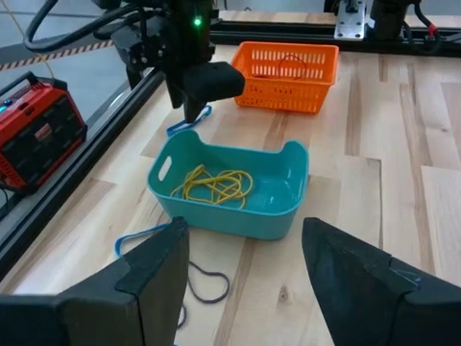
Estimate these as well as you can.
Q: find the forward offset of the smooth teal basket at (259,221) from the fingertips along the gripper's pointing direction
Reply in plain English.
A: The remaining forward travel before the fingers are even with the smooth teal basket at (259,221) is 0.156 metres.
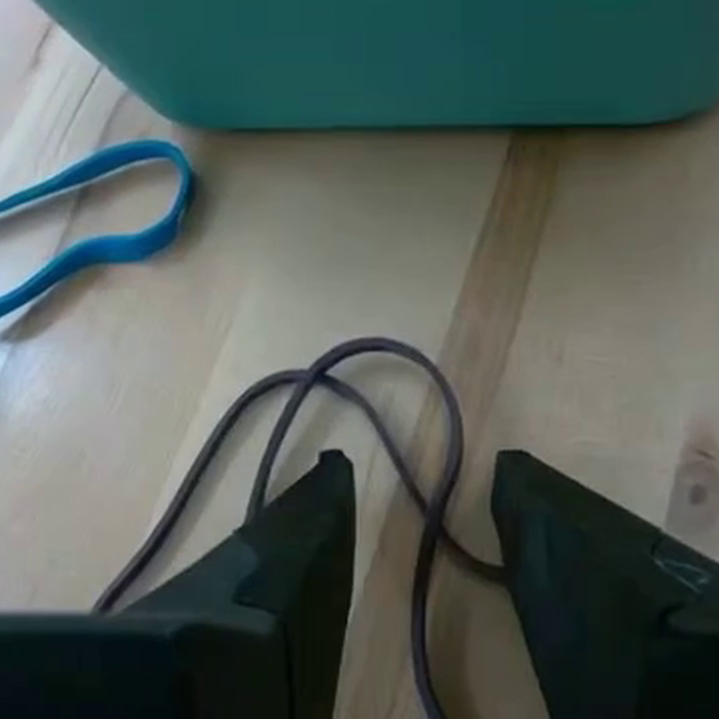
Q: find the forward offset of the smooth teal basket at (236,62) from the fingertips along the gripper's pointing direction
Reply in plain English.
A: The remaining forward travel before the fingers are even with the smooth teal basket at (236,62) is 0.033 metres.
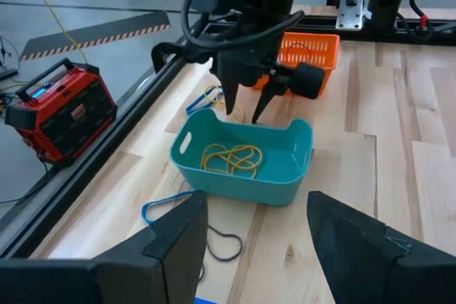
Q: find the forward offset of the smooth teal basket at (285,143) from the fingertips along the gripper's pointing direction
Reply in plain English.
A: The remaining forward travel before the fingers are even with the smooth teal basket at (285,143) is 0.244 metres.
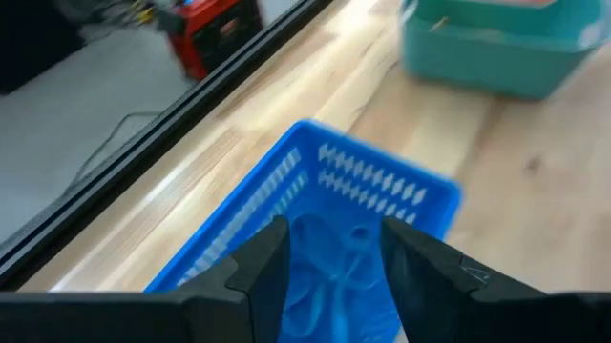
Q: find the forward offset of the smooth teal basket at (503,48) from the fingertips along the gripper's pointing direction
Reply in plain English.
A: The remaining forward travel before the fingers are even with the smooth teal basket at (503,48) is 0.159 metres.
